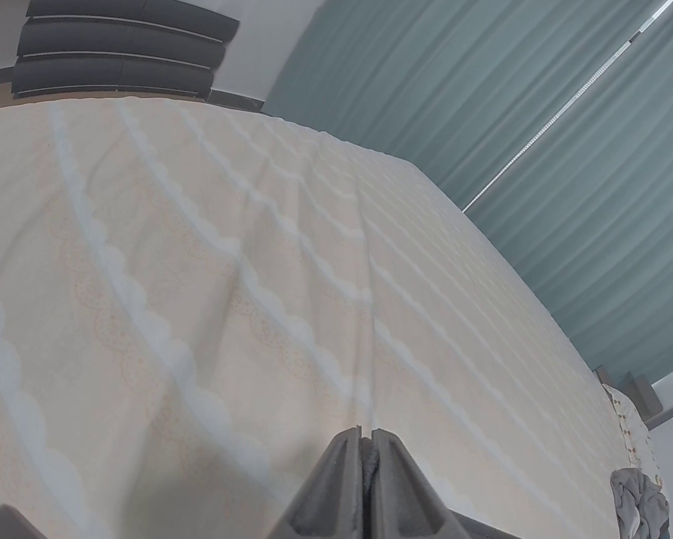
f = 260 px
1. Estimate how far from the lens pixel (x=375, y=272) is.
27.7 centimetres.
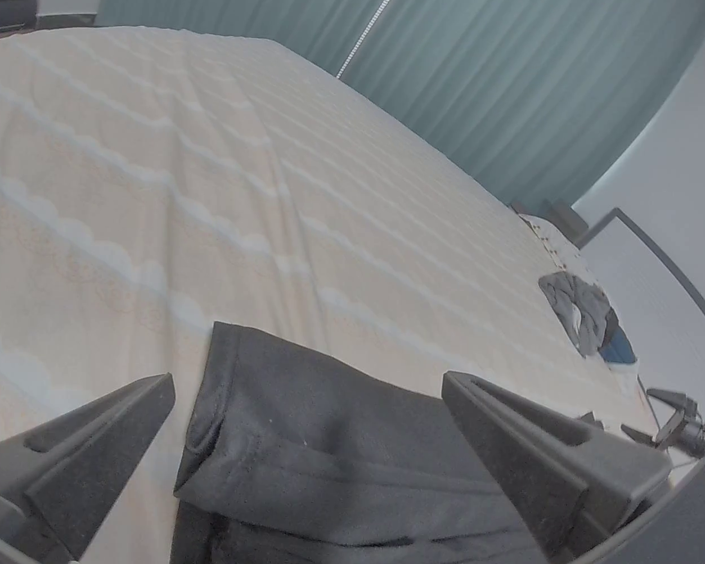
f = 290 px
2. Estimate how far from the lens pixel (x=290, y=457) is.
13.1 centimetres.
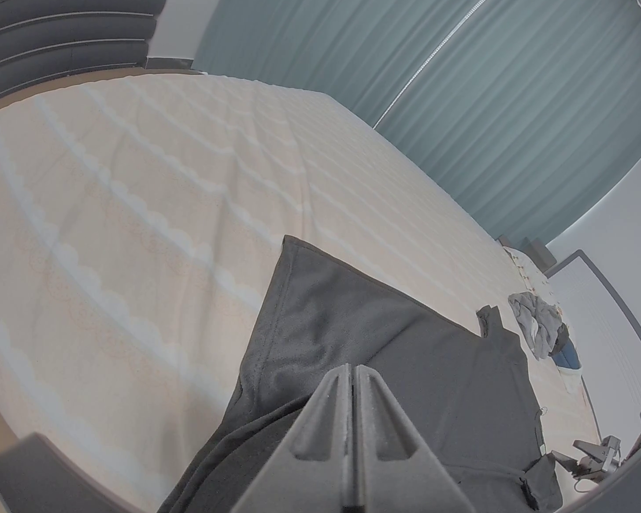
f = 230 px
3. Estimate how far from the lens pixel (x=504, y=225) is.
143.1 centimetres.
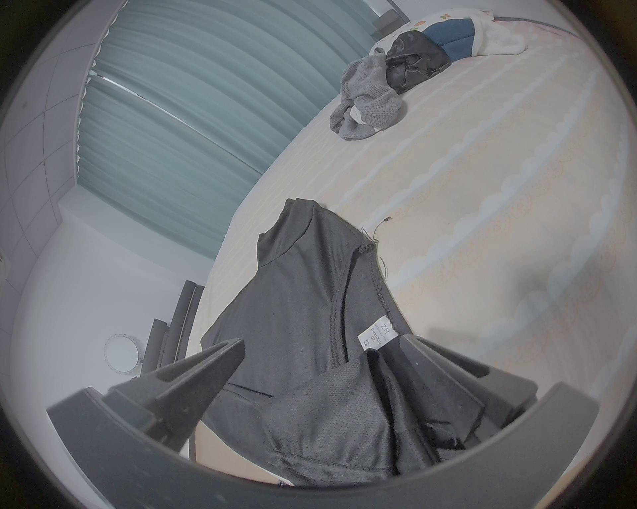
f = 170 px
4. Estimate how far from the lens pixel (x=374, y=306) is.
14.3 centimetres.
